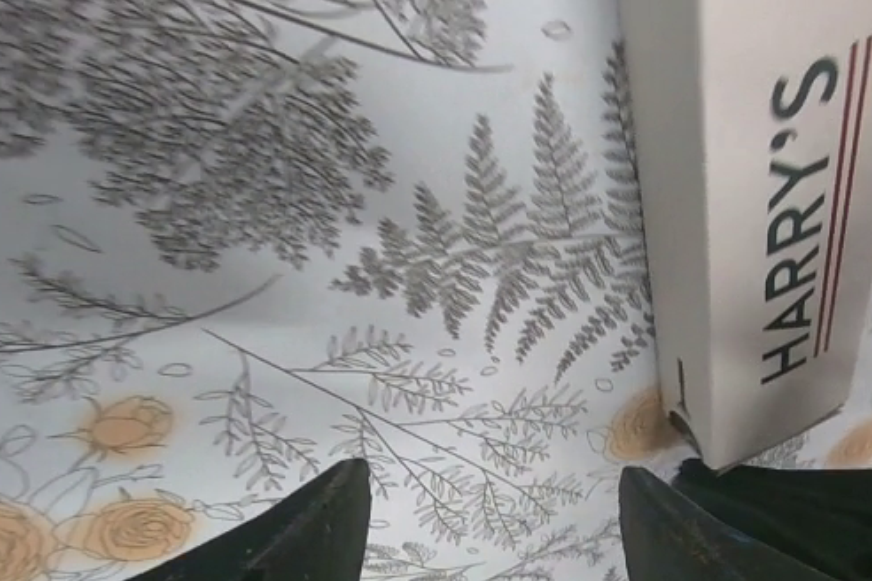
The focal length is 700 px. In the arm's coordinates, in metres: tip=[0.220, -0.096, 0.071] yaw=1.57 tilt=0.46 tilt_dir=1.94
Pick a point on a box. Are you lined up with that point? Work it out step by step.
Box: pixel (773, 69)
Where the gripper would land: (403, 332)
Gap right in the picture: about 0.073 m
Gap up in the picture: about 0.070 m
Picture right, in the arm's axes = (cos(yaw), sin(yaw)) = (cos(1.57), sin(1.57)) = (0.001, 1.000)
Picture up, in the arm's axes = (-sin(yaw), cos(yaw)) = (-1.000, 0.001)
Move = gap right * picture right + gap up * picture up = 0.073 * (0.001, 1.000) + 0.070 * (-1.000, 0.001) = (-0.070, 0.073) m
Goal = tip + move = (0.220, -0.096) + (-0.070, 0.073) = (0.150, -0.023) m
Distance to move = sqrt((-0.070)^2 + 0.073^2) = 0.101 m
Lined up (within 0.02 m)? 0.101 >= 0.02, so no
